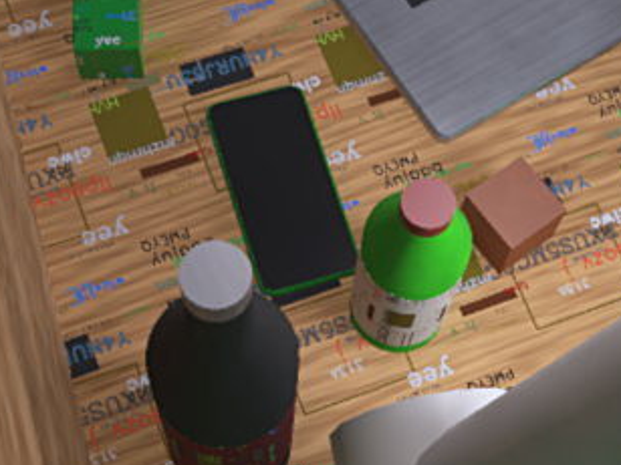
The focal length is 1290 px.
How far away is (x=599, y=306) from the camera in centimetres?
85.4

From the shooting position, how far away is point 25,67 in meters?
0.906

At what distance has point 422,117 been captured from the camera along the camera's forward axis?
2.931 feet

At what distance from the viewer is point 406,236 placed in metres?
0.706

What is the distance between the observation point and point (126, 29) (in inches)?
34.45

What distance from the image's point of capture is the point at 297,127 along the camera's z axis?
887mm

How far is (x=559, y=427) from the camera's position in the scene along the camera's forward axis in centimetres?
48.9
